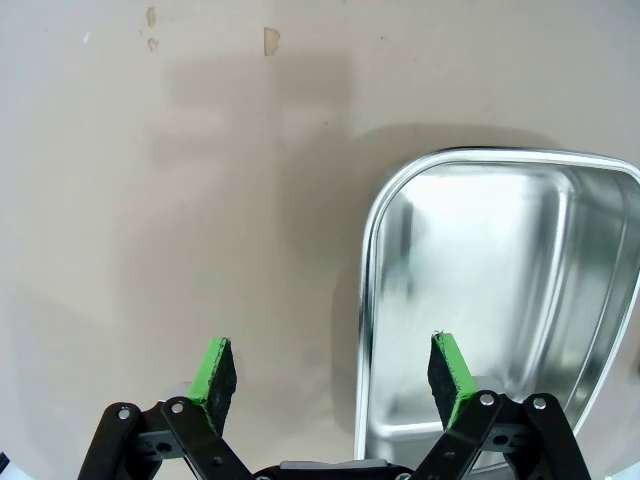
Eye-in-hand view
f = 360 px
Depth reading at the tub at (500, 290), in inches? 6.8
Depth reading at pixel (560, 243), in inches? 6.4
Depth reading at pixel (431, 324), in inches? 7.0
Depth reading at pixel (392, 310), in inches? 6.9
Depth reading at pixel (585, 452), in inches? 9.2
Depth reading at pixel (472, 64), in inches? 5.3
